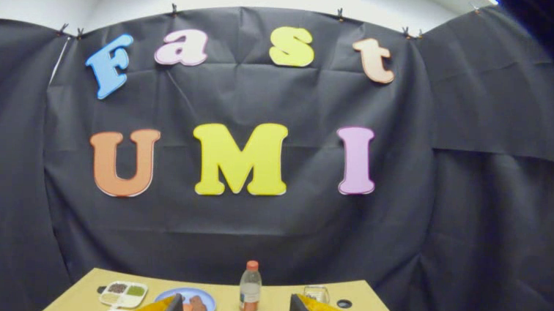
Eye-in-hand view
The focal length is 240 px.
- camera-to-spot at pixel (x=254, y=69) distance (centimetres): 92
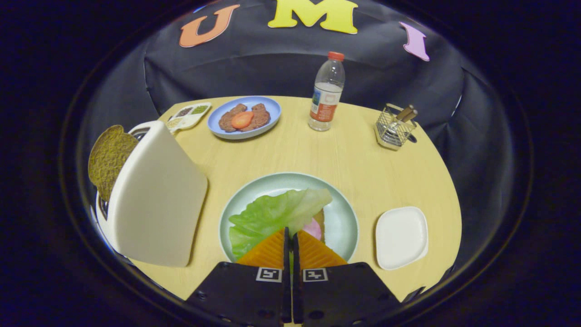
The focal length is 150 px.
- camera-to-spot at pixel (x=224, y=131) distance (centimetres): 33
